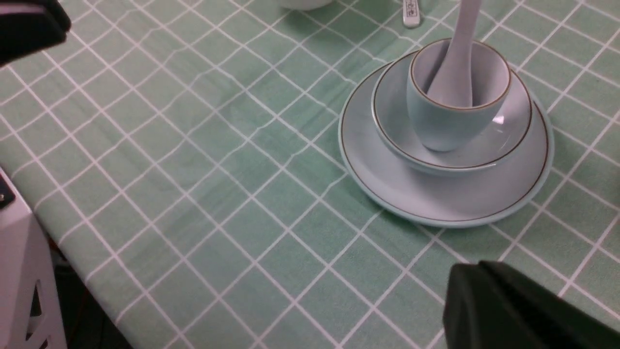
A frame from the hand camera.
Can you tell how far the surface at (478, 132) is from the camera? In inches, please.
13.4 in.
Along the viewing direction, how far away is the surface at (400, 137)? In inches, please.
15.3 in.
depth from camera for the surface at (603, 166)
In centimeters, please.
38.2 cm.
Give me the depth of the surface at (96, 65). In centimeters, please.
49.0 cm.
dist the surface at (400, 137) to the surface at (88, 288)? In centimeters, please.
29.6 cm.
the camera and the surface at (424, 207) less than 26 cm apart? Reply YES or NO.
NO.
